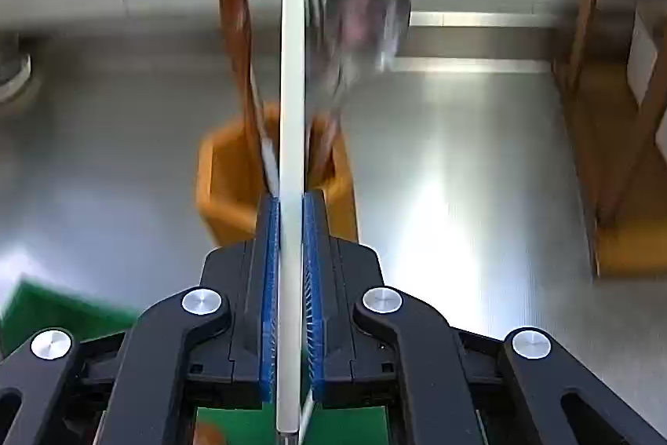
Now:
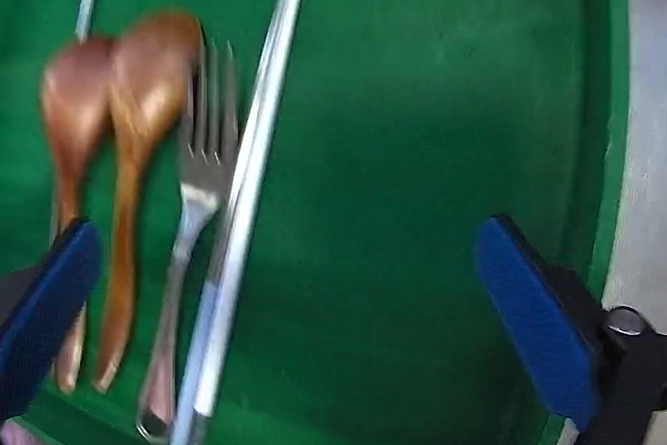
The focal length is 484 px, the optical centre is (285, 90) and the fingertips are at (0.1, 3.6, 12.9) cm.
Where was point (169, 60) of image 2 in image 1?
out of view
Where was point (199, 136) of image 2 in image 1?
out of view
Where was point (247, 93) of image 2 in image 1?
out of view
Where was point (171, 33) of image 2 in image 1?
[204, 439]
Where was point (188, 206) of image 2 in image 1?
out of view
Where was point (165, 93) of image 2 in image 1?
out of view
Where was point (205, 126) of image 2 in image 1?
out of view
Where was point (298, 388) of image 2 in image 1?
out of view
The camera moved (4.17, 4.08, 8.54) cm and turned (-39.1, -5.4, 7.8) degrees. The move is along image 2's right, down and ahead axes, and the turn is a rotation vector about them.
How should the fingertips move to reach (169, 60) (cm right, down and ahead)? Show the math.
In image 1: out of view, so can't triangulate
Depth by eye ≈ 18.9 cm
Right of the camera = (x - centre x) * depth / focal length = (169 - 285) * 18.9 / 484 = -4.5 cm
Down from the camera = (y - centre y) * depth / focal length = (60 - 90) * 18.9 / 484 = -1.2 cm
From the fingertips = (right, down, depth) - fingertips = (-4.5, -1.2, 18.9) - (0.1, 3.6, 12.9) = (-4.6, -4.8, 6.0) cm
If I closed now, would that point be between the fingertips? no
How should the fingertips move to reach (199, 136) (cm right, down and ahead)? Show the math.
In image 1: out of view, so can't triangulate
Depth by eye ≈ 19.0 cm
Right of the camera = (x - centre x) * depth / focal length = (199 - 285) * 19.0 / 484 = -3.4 cm
Down from the camera = (y - centre y) * depth / focal length = (136 - 90) * 19.0 / 484 = 1.8 cm
From the fingertips = (right, down, depth) - fingertips = (-3.4, 1.8, 19.0) - (0.1, 3.6, 12.9) = (-3.5, -1.8, 6.1) cm
If I closed now, would that point be between the fingertips? no
